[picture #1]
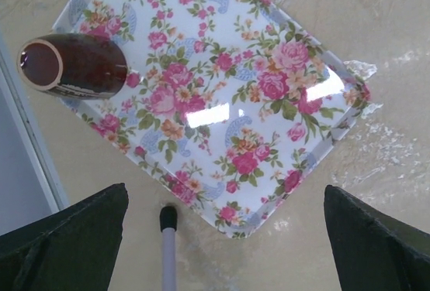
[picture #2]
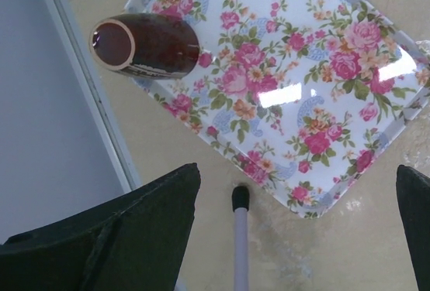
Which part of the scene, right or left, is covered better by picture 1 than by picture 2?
Right
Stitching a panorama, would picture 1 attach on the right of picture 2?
Yes
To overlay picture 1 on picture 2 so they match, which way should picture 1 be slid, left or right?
Right
